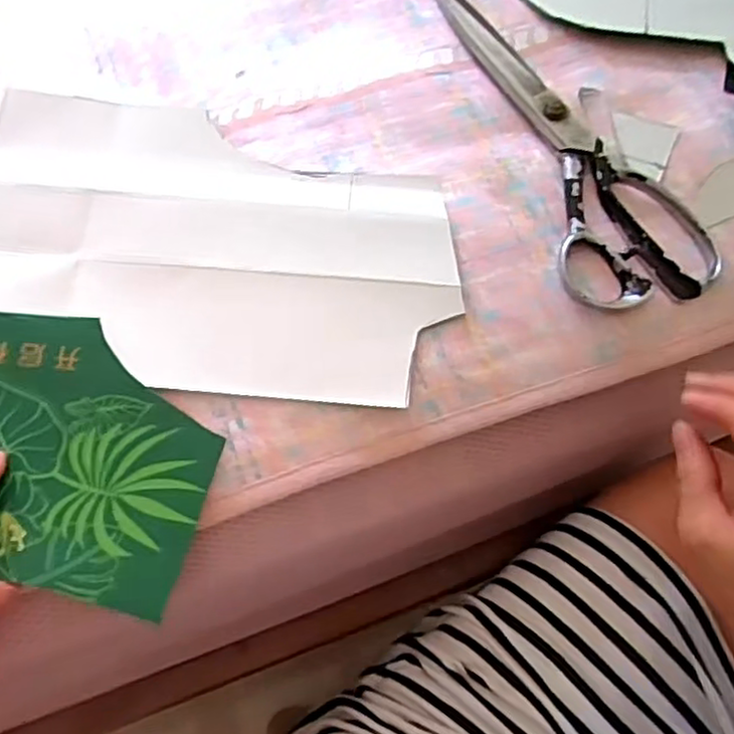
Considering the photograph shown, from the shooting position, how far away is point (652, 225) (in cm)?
41.3

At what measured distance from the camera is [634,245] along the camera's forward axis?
1.315 feet

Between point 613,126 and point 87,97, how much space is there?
1.080 feet

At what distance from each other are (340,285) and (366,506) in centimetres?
12.5

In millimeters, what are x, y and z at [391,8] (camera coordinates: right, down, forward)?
(17, -244, 482)

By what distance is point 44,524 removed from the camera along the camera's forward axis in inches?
13.29

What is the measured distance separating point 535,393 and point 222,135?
243 millimetres

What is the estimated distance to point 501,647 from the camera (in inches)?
15.52

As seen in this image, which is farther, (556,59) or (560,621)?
(556,59)

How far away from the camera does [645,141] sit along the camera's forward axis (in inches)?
17.20

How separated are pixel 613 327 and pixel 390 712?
25.6 cm

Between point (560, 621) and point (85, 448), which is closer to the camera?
point (85, 448)

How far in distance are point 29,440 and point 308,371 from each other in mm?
145

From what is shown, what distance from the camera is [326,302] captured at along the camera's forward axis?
38.7cm

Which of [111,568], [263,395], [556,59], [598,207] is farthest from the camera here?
[556,59]

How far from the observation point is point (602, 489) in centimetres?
45.3

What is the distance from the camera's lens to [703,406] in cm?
34.7

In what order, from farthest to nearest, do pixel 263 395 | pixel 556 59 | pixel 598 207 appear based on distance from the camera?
pixel 556 59 > pixel 598 207 > pixel 263 395

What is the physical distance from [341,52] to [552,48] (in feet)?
0.46

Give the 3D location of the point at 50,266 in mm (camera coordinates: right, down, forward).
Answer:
(-175, -55, 387)

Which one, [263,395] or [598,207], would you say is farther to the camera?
[598,207]

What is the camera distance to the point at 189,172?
41.5 centimetres

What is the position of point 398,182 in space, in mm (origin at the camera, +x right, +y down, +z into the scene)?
(19, -109, 417)
